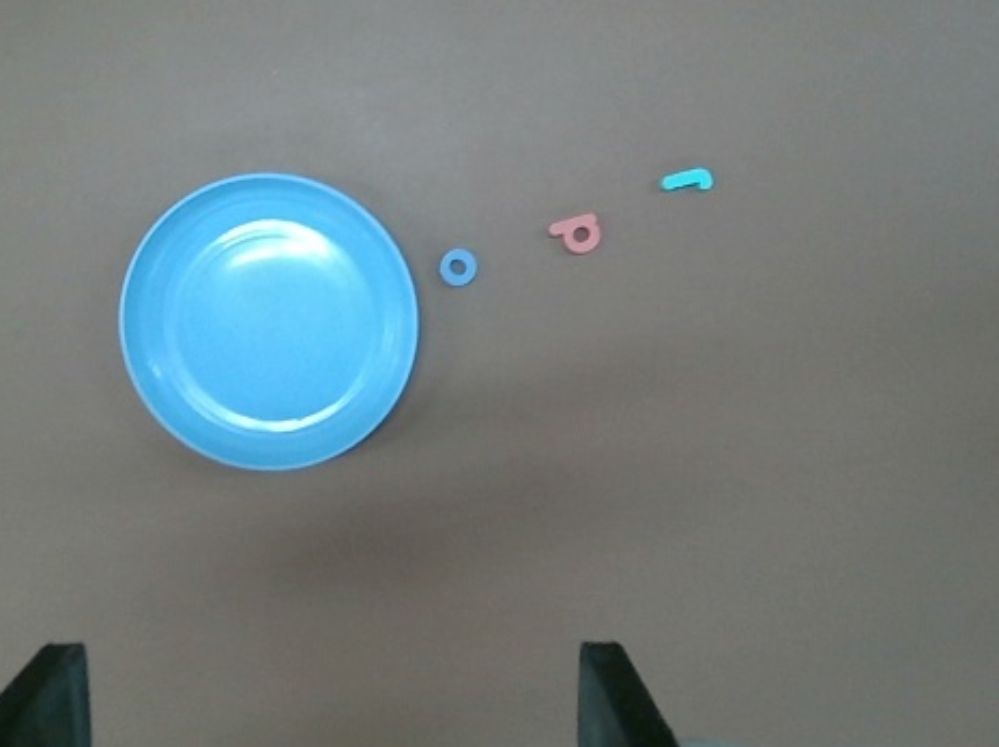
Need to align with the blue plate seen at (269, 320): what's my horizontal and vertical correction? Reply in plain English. 72 mm to the left and 44 mm up, then it's aligned.
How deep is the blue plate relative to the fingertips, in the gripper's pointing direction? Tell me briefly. Approx. 411 mm.
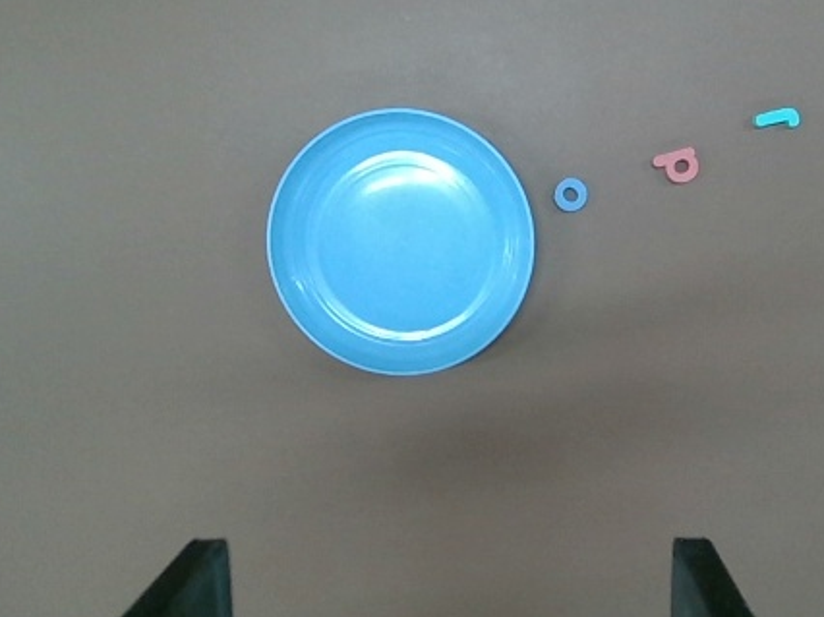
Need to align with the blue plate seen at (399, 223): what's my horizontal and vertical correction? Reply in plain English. 68 mm to the left and 63 mm up, then it's aligned.
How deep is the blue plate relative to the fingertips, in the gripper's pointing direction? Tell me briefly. Approx. 413 mm.
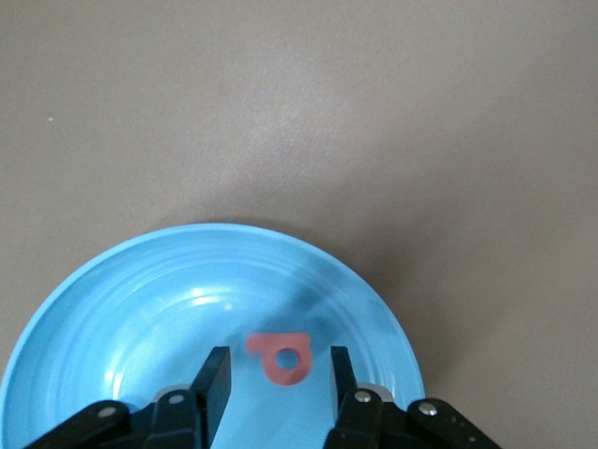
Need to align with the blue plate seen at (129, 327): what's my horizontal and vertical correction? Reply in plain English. 76 mm to the left and 11 mm up, then it's aligned.
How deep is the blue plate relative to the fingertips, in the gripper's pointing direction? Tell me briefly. Approx. 17 mm.
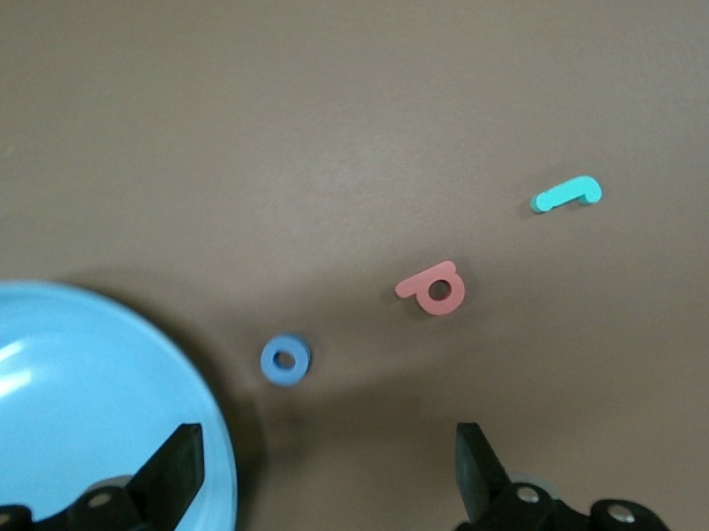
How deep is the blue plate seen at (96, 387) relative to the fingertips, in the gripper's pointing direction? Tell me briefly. Approx. 55 mm.
